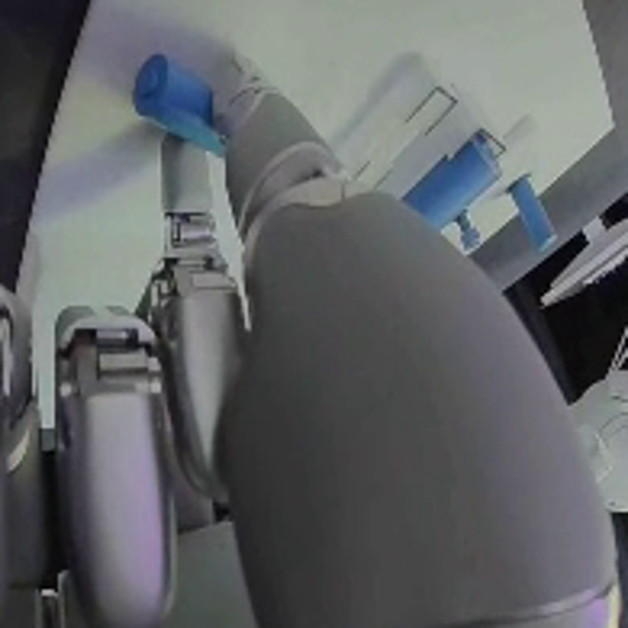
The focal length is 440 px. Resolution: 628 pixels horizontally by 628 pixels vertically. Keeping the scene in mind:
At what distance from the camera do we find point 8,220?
123mm

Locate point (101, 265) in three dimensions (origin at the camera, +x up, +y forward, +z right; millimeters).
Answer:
(15, 165, -88)

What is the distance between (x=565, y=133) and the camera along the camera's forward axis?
274 millimetres

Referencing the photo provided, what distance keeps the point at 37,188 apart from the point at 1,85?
36mm

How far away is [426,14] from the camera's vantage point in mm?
132

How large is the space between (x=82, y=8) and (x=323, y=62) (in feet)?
0.25

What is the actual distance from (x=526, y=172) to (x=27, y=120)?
29.5 cm

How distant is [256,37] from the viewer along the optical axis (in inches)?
4.39

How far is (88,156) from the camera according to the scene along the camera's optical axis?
0.12m

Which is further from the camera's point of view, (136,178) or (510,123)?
(510,123)

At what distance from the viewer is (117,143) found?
0.390 ft

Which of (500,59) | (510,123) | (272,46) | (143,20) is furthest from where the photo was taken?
(510,123)

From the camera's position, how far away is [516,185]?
28.1cm

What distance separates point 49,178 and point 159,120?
0.140ft

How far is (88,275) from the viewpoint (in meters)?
0.17

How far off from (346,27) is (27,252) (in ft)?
0.42

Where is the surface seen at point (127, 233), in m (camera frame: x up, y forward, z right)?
(0.024, 0.157, -0.072)

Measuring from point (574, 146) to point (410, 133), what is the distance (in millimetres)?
229

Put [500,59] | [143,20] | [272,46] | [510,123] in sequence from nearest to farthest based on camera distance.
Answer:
[143,20] < [272,46] < [500,59] < [510,123]

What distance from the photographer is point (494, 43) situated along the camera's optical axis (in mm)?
161

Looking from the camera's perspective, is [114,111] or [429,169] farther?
[429,169]

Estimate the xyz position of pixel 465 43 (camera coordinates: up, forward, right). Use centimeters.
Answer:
(8.4, 15.3, 6.1)
